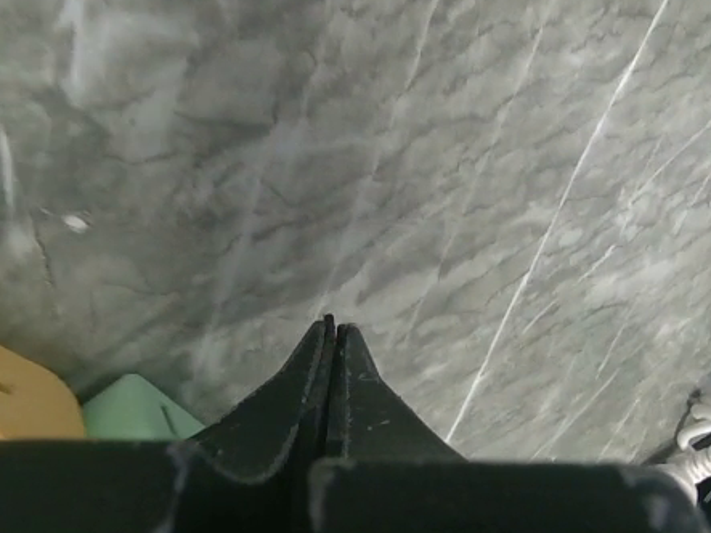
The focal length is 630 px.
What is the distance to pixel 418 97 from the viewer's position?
0.487 ft

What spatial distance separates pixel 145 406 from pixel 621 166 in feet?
0.526

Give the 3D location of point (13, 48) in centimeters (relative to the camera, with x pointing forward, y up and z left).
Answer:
(10.4, 3.6, 5.7)

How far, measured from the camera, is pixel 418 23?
0.138 metres

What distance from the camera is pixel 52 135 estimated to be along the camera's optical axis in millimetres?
114

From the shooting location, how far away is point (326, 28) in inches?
5.05

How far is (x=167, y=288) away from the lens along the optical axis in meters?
0.142

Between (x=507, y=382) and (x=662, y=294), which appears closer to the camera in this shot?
(x=507, y=382)

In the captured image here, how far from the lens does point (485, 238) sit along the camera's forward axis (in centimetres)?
18.7

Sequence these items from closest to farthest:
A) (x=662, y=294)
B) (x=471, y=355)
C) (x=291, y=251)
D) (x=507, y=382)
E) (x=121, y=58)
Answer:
(x=121, y=58) → (x=291, y=251) → (x=471, y=355) → (x=507, y=382) → (x=662, y=294)

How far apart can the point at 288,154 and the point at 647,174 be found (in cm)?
13.5

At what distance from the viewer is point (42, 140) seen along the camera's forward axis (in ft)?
0.371

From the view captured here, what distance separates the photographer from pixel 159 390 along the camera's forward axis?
15.4 centimetres

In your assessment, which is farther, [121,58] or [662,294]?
[662,294]

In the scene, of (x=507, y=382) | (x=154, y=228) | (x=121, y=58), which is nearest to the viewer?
(x=121, y=58)

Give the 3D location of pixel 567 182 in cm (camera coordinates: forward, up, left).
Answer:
(19.2, 2.6, -6.5)

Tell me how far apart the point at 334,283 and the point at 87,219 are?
0.065 metres

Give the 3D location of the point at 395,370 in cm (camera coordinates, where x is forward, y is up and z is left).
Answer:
(19.9, -3.3, -1.3)

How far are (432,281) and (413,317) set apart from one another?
13mm

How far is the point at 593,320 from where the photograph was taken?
0.803 feet

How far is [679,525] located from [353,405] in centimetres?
6.6

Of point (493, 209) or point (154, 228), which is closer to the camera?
point (154, 228)

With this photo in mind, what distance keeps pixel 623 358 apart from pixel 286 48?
217mm
